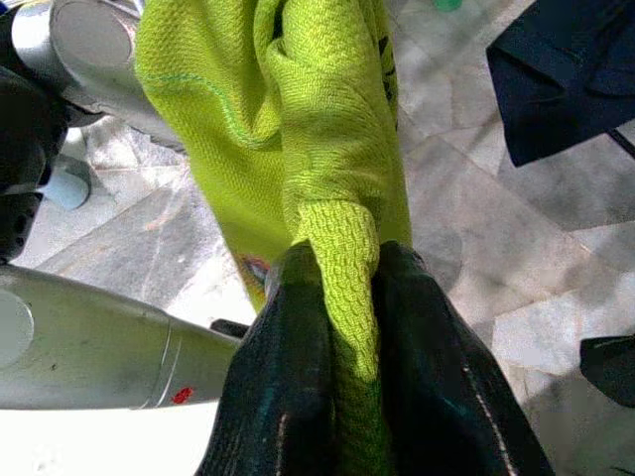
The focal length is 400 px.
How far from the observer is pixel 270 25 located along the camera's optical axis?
0.102 metres

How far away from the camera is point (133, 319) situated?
12.15 inches

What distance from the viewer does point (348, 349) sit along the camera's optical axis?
6.3 cm

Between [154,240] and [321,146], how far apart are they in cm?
99.6

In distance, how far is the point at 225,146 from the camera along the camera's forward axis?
12.2 cm

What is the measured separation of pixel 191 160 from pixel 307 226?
0.068 m

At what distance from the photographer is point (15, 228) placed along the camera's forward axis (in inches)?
9.76

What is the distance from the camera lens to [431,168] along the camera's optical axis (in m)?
0.855

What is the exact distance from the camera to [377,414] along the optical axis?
6.1 cm

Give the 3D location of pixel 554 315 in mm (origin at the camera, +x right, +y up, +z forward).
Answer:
(456, -162, 751)

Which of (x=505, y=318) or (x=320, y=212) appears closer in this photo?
(x=320, y=212)

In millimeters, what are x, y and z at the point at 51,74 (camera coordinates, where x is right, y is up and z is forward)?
(-176, 104, 268)

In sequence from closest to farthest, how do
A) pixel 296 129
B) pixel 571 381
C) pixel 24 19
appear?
pixel 296 129, pixel 24 19, pixel 571 381

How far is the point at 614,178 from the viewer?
83.1cm

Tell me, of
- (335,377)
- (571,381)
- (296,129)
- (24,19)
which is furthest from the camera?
(571,381)

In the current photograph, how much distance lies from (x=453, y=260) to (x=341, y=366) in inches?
30.84

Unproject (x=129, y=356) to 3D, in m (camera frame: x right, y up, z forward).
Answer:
(-0.138, -0.094, 0.298)

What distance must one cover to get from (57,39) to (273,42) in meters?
0.229

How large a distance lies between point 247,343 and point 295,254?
0.020 meters

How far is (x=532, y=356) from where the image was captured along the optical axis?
729mm

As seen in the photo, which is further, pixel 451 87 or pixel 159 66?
pixel 451 87

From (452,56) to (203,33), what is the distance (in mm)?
962
